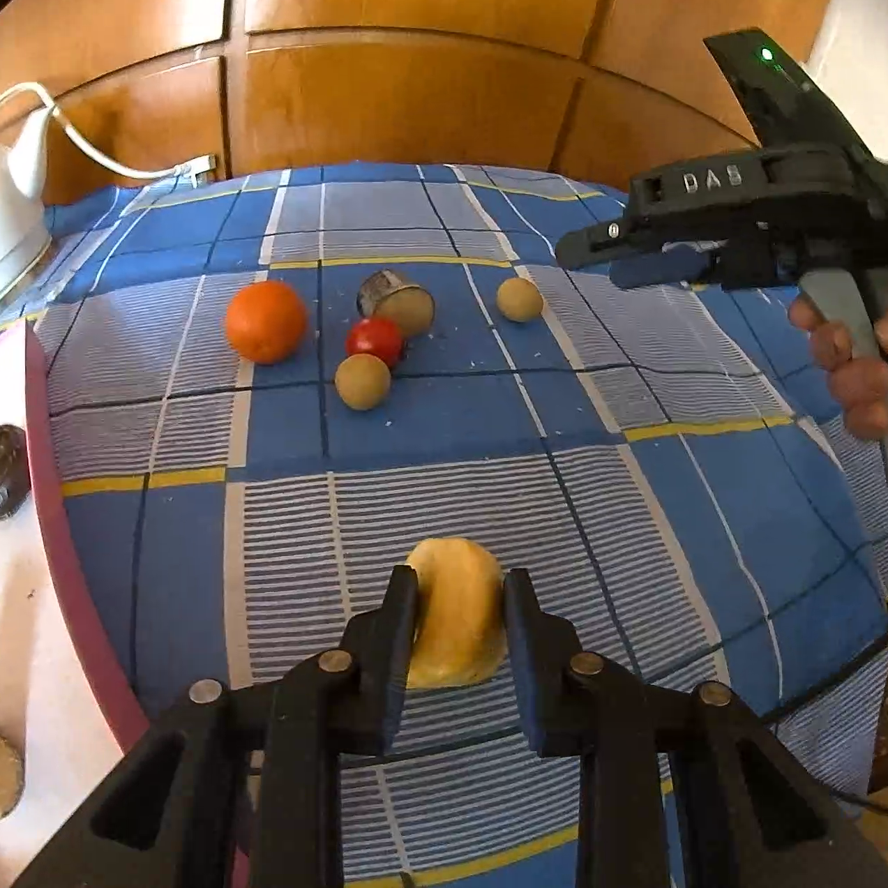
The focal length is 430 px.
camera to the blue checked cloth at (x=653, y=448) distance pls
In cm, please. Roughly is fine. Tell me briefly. In camera coordinates, the blue checked cloth at (x=653, y=448) has a depth of 20 centimeters.
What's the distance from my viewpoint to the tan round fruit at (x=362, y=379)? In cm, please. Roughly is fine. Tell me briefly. The z-distance from the camera to the tan round fruit at (x=362, y=379) is 17 centimeters.
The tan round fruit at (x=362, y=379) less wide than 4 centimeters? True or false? true
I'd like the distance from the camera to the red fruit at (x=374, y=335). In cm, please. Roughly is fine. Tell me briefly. Measured from the camera, the red fruit at (x=374, y=335) is 18 centimeters away.
